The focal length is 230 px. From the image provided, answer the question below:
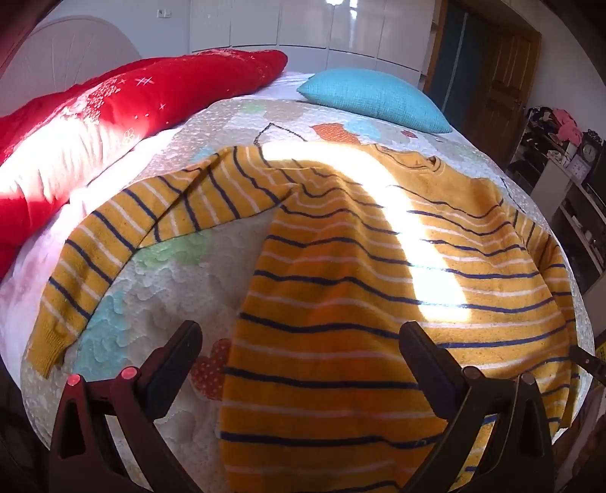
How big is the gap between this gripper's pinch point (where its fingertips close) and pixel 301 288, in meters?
0.048

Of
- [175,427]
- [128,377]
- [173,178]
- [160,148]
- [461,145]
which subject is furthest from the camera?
[461,145]

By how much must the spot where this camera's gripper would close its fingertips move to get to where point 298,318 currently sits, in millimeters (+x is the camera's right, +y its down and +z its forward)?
(-2, 11, 32)

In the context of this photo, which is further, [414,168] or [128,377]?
[414,168]

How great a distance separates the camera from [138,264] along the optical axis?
18.4 cm

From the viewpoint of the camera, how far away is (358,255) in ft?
0.625

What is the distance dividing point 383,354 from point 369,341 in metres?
0.013

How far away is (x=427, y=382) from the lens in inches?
2.87

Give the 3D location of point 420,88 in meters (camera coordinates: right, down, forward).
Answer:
(1.384, -1.912, 1.919)

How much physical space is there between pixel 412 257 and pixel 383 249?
0.031 metres

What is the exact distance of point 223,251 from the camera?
208mm

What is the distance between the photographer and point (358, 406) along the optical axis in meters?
0.117

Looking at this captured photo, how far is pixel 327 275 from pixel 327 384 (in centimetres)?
8.4

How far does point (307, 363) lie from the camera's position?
141 millimetres

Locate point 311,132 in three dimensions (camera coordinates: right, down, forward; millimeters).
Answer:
(21, -243, 421)

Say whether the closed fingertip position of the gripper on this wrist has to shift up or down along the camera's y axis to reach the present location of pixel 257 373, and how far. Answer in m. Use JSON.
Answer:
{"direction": "down", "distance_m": 0.040}

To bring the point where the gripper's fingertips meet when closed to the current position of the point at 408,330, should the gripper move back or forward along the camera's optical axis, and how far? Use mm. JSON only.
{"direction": "back", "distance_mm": 33}

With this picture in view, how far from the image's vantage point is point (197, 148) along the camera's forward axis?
1.089 ft

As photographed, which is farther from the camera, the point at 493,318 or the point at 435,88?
the point at 435,88

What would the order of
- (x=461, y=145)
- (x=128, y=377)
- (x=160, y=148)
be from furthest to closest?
(x=461, y=145) > (x=160, y=148) > (x=128, y=377)

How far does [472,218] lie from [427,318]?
0.699 feet

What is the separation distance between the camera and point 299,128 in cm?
42.6

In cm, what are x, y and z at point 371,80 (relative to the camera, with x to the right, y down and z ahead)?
(18.9, -46.0, 47.4)

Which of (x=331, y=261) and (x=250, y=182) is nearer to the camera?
(x=331, y=261)

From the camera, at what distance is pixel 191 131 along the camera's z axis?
380mm

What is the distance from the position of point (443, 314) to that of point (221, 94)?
702 millimetres

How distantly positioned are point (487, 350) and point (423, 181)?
265 mm
